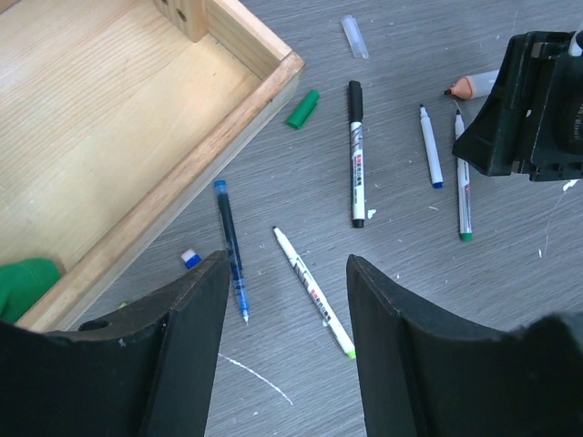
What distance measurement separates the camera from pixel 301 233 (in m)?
0.319

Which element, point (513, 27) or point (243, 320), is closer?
point (243, 320)

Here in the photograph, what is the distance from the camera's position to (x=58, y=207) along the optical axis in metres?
0.281

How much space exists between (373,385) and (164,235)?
0.774ft

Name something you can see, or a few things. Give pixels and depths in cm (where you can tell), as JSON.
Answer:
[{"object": "blue pen", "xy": [230, 248]}, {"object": "clear cap", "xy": [355, 37]}, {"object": "green cap", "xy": [302, 108], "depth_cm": 32.7}, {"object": "black-capped pen", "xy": [355, 153], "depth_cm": 33.0}, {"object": "small blue cap", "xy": [189, 259]}, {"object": "wooden tray", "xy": [138, 119], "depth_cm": 30.2}]

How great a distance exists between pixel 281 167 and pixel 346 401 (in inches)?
8.31

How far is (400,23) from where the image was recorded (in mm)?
372

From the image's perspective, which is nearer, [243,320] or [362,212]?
[243,320]

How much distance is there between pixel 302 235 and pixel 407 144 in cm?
14.0

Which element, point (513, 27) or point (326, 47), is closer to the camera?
point (326, 47)

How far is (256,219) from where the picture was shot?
31.3 centimetres

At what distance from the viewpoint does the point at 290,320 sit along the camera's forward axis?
30.5cm

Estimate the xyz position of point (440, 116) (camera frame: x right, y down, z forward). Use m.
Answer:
(0.152, -0.105, 0.363)

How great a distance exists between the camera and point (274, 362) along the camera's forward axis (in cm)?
29.7

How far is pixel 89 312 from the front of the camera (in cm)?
27.7

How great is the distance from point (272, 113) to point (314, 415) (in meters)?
0.262

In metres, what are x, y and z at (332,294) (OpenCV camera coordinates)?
(0.035, 0.066, 0.315)

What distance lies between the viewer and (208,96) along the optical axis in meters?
0.316
